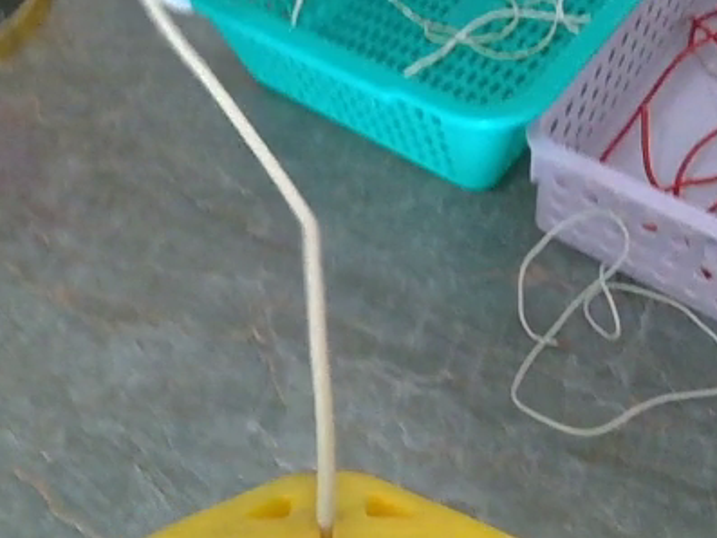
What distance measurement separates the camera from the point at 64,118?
1.618 feet

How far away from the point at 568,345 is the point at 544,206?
0.072 meters

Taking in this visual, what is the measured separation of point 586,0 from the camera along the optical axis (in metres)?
0.483

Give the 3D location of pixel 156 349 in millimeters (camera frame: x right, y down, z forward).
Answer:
(-111, 44, 386)

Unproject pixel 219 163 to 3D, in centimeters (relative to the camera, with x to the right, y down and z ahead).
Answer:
(-9.0, -6.8, 45.2)

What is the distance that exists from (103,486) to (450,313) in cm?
19.6

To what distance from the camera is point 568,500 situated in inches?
12.66

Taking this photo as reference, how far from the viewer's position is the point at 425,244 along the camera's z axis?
0.401 meters

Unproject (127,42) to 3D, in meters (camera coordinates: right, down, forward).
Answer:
(-0.178, -0.174, 0.529)

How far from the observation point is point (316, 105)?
44.6 cm

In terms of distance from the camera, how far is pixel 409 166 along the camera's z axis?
0.432 meters

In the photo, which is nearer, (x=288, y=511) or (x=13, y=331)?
(x=288, y=511)

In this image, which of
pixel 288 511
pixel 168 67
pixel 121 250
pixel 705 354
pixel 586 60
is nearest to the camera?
pixel 288 511

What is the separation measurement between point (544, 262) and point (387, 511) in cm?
32.1

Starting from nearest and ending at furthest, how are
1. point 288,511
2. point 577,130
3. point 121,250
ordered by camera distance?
point 288,511 < point 577,130 < point 121,250

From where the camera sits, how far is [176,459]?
1.155 feet

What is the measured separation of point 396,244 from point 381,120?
0.071m

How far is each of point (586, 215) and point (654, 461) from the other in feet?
0.387

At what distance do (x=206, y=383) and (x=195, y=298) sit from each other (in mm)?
53

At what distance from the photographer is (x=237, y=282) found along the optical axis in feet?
1.321

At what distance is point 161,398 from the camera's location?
37.0cm

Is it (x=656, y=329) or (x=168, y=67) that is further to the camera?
(x=168, y=67)

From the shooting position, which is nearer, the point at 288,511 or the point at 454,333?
the point at 288,511
